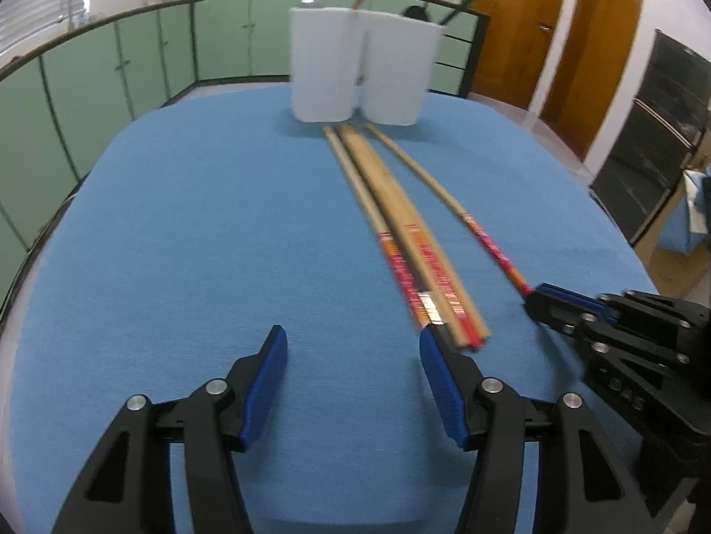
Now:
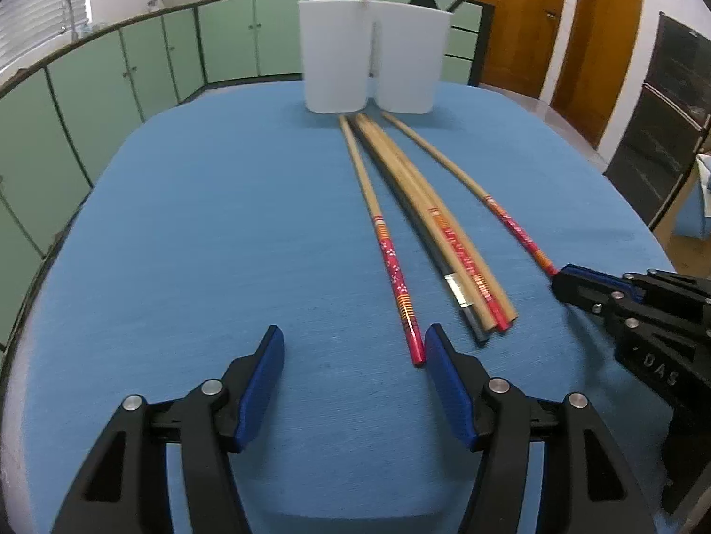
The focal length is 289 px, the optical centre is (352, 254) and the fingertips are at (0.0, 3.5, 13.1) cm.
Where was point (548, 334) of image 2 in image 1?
[518, 352]
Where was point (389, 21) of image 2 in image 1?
[380, 32]
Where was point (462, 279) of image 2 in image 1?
[437, 297]
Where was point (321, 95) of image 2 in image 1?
[308, 103]
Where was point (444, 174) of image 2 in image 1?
[423, 190]
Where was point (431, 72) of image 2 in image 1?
[418, 84]
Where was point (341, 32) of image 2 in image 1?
[331, 42]
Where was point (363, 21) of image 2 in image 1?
[354, 31]
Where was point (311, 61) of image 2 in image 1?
[299, 69]
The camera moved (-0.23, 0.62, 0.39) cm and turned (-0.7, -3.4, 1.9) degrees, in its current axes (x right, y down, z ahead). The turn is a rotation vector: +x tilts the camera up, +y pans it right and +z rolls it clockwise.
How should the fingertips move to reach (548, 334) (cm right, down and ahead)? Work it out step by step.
In image 1: (518, 352)
Lens distortion: noticeable, but triangulation still works here
With the camera's turn undone = (518, 352) rotated by (0.7, 3.4, -1.9) degrees = (544, 346)
Parallax in y = 346 - 334 = 12 px
Pixels from centre = 346 - 254 = 92 px
Depth = (focal length × move down - pixels from centre × move ahead) / parallax = (289 × 0.62 - 92 × 0.39) / 12 = (179.18 - 35.88) / 12 = 143.3 / 12 = 11.9 cm
Right of the camera ≈ 10.0 cm
Down from the camera ≈ 4.1 cm
Offset = (right, down, depth) - fingertips = (10.0, 4.1, 11.9) - (0.0, 3.5, 13.1) = (10.0, 0.6, -1.2) cm
If I closed now, would that point be between the fingertips? no
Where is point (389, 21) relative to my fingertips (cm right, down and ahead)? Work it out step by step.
In image 1: (380, 32)
Lens distortion: too large to triangulate
Depth ≈ 19.7 cm
Right of the camera ≈ 3.3 cm
Down from the camera ≈ -21.1 cm
Offset = (right, down, depth) - fingertips = (3.3, -21.1, 19.7) - (0.0, 3.5, 13.1) = (3.3, -24.6, 6.6) cm
If I closed now, would that point be between the fingertips? no
